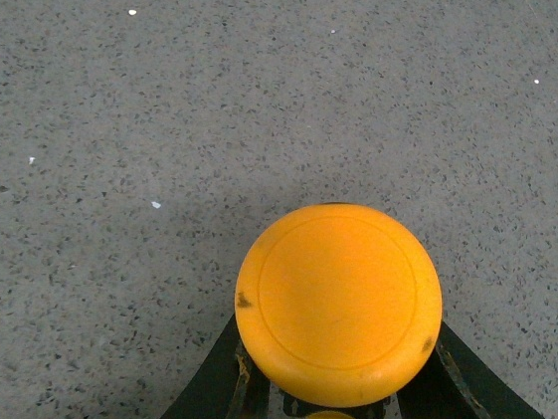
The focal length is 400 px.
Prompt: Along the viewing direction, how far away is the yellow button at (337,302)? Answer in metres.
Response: ~0.068 metres.

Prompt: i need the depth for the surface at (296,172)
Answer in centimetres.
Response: ~18.8 centimetres.

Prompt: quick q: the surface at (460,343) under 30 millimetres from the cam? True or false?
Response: False.

